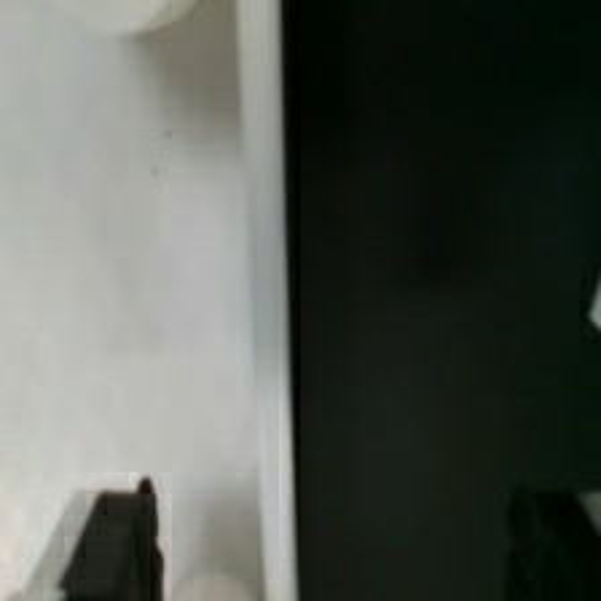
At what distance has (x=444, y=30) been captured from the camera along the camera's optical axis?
3.86 inches

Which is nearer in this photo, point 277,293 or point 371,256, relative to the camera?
point 277,293

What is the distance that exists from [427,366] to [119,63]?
85 mm

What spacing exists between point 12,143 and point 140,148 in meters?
0.027

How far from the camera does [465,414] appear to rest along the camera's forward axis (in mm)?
118

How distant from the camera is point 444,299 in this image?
0.363 feet

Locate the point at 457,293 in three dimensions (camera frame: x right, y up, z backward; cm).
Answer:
(4.0, 0.0, -11.1)

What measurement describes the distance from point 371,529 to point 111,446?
73 millimetres

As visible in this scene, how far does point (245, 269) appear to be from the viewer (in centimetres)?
10.1

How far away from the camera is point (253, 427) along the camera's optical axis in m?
0.109

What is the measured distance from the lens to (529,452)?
12.2 cm

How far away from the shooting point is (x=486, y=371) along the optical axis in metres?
0.115

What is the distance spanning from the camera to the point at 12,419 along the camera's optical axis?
108 millimetres

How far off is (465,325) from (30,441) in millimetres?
114

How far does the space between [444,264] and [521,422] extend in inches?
1.44

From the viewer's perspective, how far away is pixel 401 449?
0.390 ft

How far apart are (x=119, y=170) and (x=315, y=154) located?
0.044 meters

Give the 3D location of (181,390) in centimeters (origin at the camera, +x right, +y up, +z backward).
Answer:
(-3.1, -1.3, -10.6)

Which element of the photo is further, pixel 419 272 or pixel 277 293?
pixel 419 272

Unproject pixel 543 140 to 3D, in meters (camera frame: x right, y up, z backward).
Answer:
(0.058, 0.021, -0.104)
